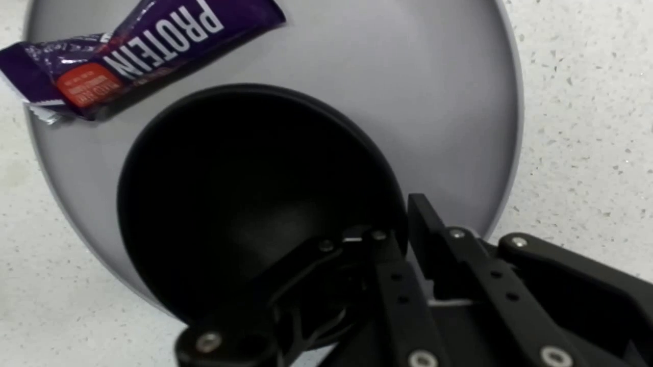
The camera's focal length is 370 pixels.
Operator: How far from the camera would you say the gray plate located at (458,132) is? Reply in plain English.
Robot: Its depth is about 19cm.
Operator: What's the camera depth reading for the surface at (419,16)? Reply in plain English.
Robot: About 18cm.
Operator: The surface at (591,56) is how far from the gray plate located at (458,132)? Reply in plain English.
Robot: About 7cm.
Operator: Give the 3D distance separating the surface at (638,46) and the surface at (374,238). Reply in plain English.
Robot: Straight line: 15cm.
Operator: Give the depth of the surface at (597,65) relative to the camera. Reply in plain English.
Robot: Looks like 17cm.
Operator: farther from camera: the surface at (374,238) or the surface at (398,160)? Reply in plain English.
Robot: That would be the surface at (398,160).
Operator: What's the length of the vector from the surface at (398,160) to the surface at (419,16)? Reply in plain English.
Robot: It comes to 7cm.
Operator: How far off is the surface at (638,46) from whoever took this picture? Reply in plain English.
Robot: The depth is 17cm.
